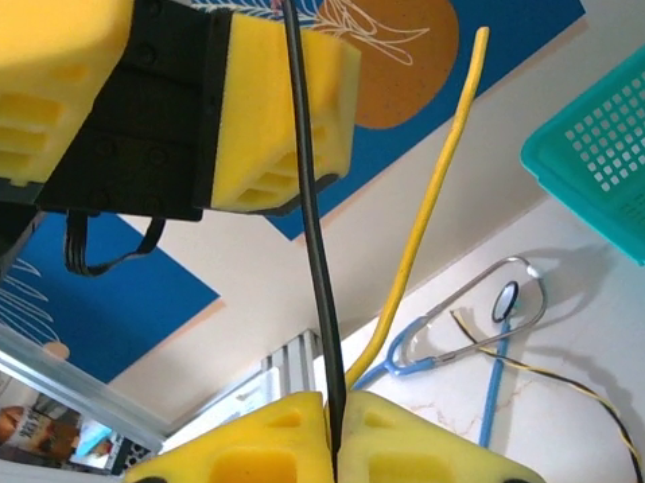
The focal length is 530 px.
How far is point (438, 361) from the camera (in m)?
0.544
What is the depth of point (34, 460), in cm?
90.1
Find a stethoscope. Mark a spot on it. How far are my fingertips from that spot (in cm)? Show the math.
Where the fingertips would meet: at (334, 420), depth ≈ 9.4 cm
Stethoscope: at (391, 365), depth ≈ 58.3 cm
Forward = object depth - fingertip depth = 58.3 - 9.4 = 48.9 cm
Right of the fingertips ≈ 6.9 cm
Down from the fingertips ≈ 11.4 cm
Total distance = √(forward² + right² + down²) = √(48.9² + 6.9² + 11.4²) = 50.7 cm
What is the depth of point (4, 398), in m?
0.937
